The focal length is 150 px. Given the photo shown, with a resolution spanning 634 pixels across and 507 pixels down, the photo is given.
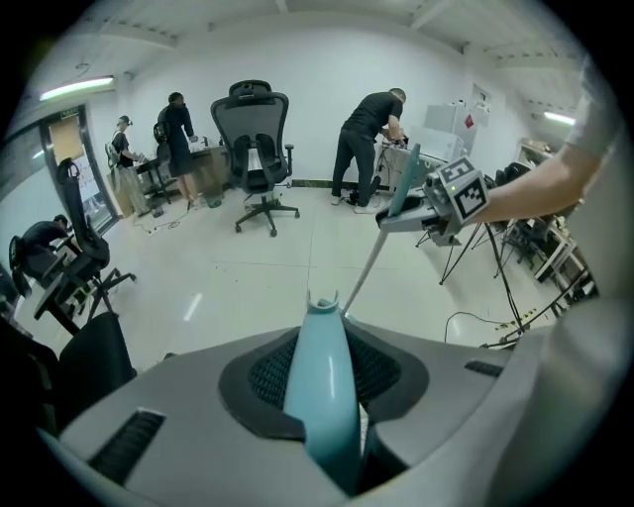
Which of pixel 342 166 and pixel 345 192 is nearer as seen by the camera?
pixel 342 166

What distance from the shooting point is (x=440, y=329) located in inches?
27.62

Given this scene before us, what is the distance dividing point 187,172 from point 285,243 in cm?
172.9

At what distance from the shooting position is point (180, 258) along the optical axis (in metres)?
1.02

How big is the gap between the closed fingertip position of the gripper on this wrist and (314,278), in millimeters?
876

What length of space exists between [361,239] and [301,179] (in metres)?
1.50

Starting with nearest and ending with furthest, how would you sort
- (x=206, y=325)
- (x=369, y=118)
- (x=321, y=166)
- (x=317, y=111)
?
(x=206, y=325) → (x=369, y=118) → (x=317, y=111) → (x=321, y=166)

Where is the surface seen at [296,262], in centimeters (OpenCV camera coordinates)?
(-16.1, 9.1, 107.6)

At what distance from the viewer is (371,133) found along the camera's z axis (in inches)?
44.91

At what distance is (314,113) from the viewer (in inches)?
61.86

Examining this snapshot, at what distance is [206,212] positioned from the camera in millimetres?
1627

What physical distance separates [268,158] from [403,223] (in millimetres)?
1136

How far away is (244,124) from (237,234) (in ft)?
3.02

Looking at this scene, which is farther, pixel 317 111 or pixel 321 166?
pixel 321 166

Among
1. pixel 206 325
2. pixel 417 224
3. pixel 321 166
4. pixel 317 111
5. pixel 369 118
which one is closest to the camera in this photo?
pixel 417 224

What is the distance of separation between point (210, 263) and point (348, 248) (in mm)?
1114

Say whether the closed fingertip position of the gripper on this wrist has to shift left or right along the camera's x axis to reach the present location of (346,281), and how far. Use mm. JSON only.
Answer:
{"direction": "right", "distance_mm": 174}

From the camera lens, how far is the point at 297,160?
6.634 feet

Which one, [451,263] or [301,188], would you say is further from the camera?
[301,188]

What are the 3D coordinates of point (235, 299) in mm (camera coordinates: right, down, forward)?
(-511, 301, 820)

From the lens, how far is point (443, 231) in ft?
0.72

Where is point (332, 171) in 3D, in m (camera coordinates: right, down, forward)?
(0.207, -1.209, 2.129)

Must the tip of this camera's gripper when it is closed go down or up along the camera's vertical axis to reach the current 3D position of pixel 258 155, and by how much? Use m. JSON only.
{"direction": "up", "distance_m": 0.726}

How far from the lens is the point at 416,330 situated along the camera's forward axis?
71.4cm

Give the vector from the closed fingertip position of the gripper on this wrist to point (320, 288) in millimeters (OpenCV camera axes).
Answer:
(2, 188, 811)

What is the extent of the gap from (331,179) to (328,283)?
1.84 meters

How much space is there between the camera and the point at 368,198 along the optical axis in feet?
5.43
